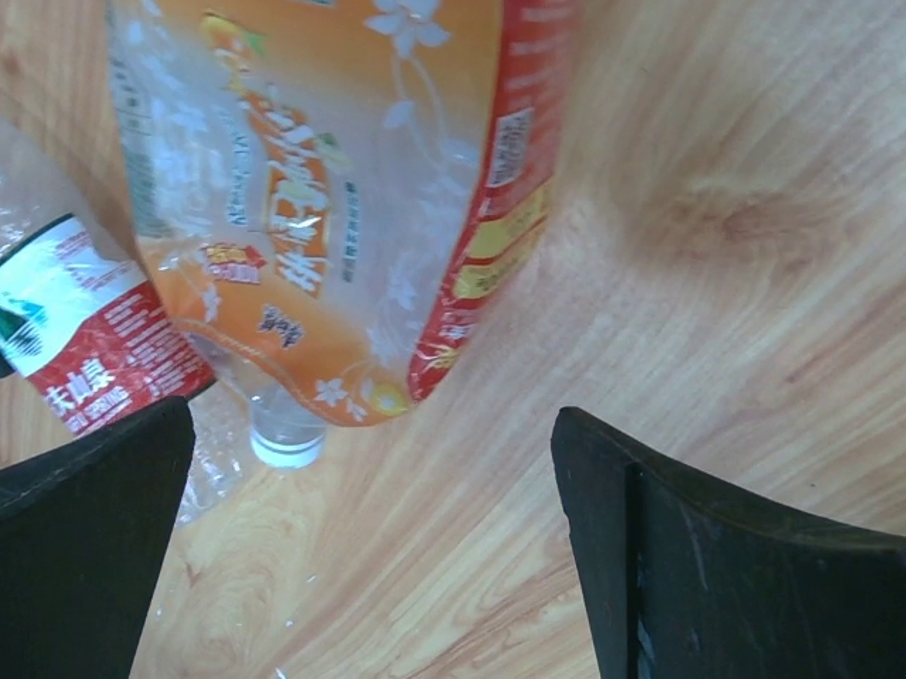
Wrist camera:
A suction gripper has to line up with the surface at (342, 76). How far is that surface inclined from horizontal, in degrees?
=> 23°
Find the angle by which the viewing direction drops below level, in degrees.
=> 56°
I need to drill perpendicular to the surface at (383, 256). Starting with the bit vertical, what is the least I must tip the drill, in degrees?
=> 28°
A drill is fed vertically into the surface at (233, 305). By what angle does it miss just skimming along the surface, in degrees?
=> 76°
